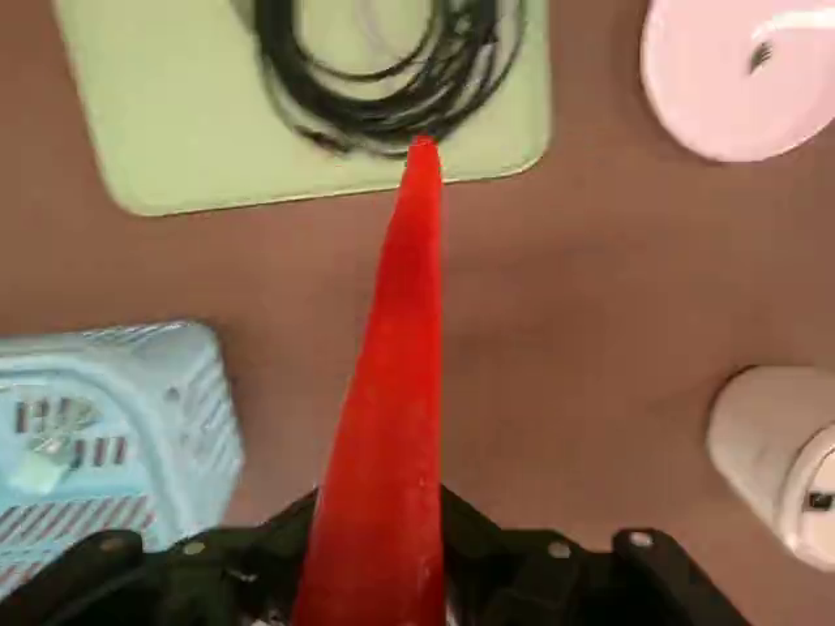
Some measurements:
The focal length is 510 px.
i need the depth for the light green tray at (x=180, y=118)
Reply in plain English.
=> About 421 mm.
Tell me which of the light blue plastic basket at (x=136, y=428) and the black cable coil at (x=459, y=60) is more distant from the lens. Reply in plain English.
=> the black cable coil
